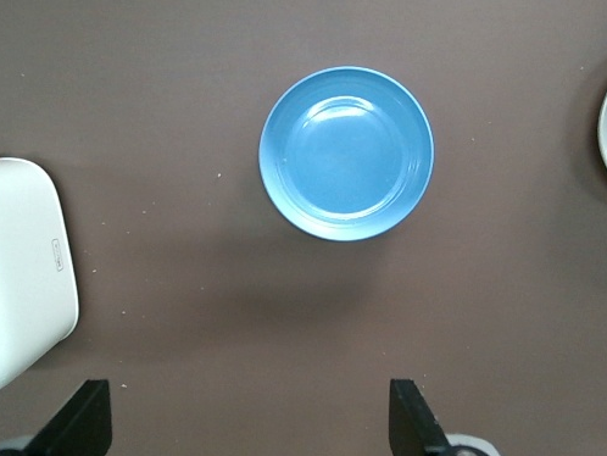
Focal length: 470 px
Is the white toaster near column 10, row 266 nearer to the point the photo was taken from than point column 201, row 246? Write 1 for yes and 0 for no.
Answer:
1
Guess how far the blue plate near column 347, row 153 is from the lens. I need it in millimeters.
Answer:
555 mm.
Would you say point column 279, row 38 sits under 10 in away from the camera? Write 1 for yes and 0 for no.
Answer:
0
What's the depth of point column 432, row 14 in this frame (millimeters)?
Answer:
534 mm.
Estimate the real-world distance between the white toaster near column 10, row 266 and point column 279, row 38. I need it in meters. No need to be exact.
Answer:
0.37 m.
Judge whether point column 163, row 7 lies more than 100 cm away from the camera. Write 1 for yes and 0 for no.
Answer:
0
